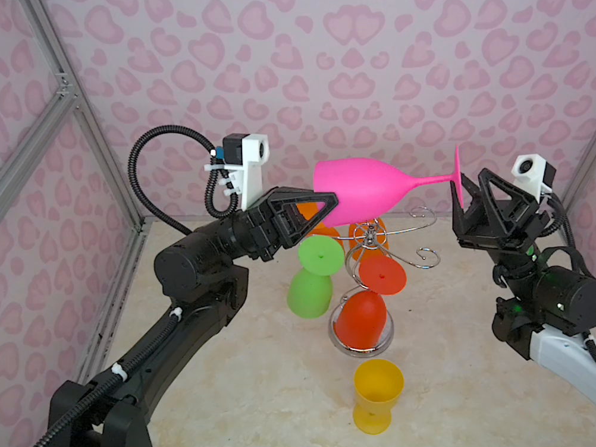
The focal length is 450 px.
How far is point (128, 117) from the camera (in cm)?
102.5
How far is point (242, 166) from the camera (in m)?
0.51
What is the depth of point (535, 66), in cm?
95.3
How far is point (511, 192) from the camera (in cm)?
52.4
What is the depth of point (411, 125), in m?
1.06
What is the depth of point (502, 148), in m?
1.10
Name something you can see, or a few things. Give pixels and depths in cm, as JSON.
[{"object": "yellow plastic wine glass", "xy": [378, 384], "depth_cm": 82.2}, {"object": "green plastic wine glass", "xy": [320, 257], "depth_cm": 71.3}]
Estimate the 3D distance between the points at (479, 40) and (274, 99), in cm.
44.8
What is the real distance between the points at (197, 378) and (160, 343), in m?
0.47
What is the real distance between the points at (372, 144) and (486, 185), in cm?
61.5
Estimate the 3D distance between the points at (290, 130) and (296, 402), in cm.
61.8
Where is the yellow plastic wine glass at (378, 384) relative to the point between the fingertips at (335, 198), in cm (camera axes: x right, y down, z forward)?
8.5, 30.6, 30.0
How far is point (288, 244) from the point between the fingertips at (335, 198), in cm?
8.0
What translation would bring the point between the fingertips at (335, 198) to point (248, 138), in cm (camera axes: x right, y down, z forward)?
-10.0, -6.8, -1.0
